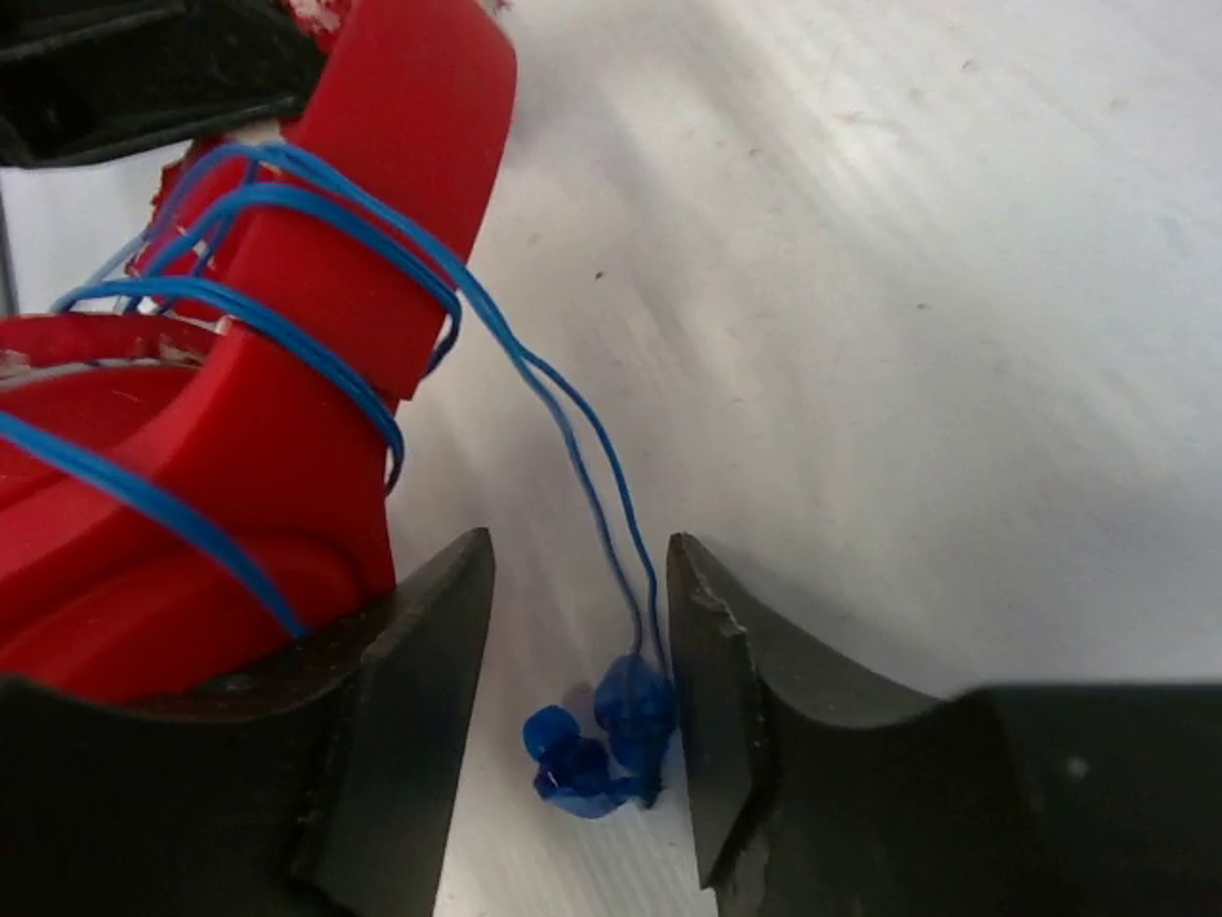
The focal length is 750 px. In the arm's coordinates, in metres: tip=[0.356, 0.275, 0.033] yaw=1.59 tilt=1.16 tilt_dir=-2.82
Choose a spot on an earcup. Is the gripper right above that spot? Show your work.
Earcup: pixel (640, 703)
Where the gripper would land: (579, 553)
Error right in the image ≈ 0.008 m
Error up in the image ≈ -0.029 m
Image right, in the arm's axes = (cos(yaw), sin(yaw)) = (cos(1.59), sin(1.59)) = (-0.019, 1.000)
Image up, in the arm's axes = (-sin(yaw), cos(yaw)) = (-1.000, -0.019)
Move = error right * image right + error up * image up = 0.008 * (-0.019, 1.000) + (-0.029) * (-1.000, -0.019) = (0.029, 0.009) m
New position = tip + move = (0.356, 0.275) + (0.029, 0.009) = (0.385, 0.284) m
Length of the move = sqrt(0.029^2 + 0.009^2) = 0.030 m
Lined up (within 0.02 m)? 0.030 >= 0.02, so no
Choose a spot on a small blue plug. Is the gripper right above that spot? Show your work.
Small blue plug: pixel (596, 751)
Where the gripper would land: (579, 553)
Error right in the image ≈ -0.001 m
Error up in the image ≈ -0.039 m
Image right, in the arm's axes = (cos(yaw), sin(yaw)) = (cos(1.59), sin(1.59)) = (-0.019, 1.000)
Image up, in the arm's axes = (-sin(yaw), cos(yaw)) = (-1.000, -0.019)
Move = error right * image right + error up * image up = -0.001 * (-0.019, 1.000) + (-0.039) * (-1.000, -0.019) = (0.039, 0.000) m
New position = tip + move = (0.356, 0.275) + (0.039, 0.000) = (0.395, 0.275) m
Length of the move = sqrt(0.039^2 + 0.000^2) = 0.039 m
Lined up (within 0.02 m)? 0.039 >= 0.02, so no
